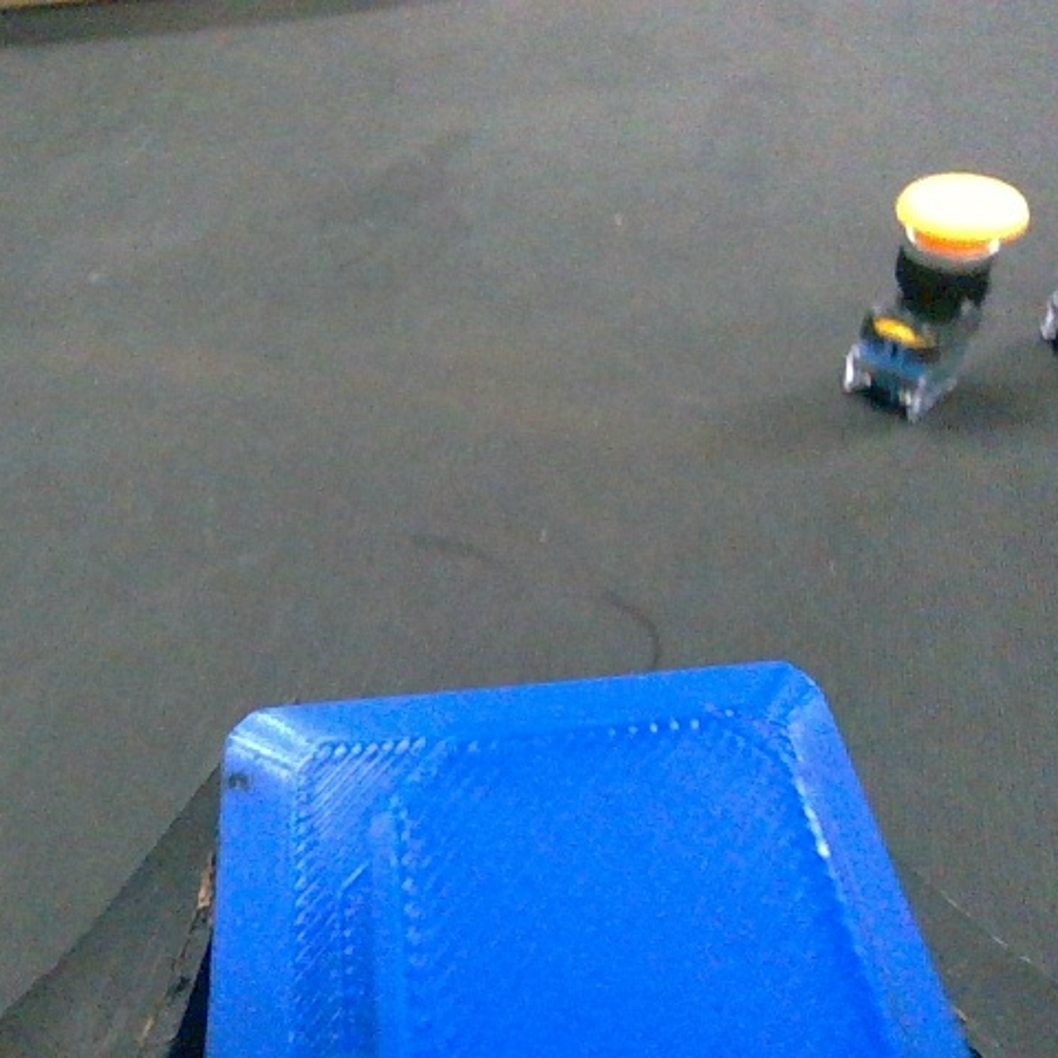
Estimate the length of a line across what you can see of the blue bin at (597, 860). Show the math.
Actual size ≈ 4.8 cm
Opposite edges: (219, 860), (887, 860)
Size in pixels = 887 − 219 = 668 px
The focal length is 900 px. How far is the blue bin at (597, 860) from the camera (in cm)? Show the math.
Depth = focal length × actual size ÷ size in pixels = 900 × 4.8 ÷ 668 = 6.5 cm
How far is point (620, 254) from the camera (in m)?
0.457
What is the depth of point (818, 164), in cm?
51.1
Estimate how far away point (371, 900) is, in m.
0.062
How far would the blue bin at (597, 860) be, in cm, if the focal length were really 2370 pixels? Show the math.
Depth = focal length × actual size ÷ size in pixels = 2370 × 4.8 ÷ 668 = 17.0 cm
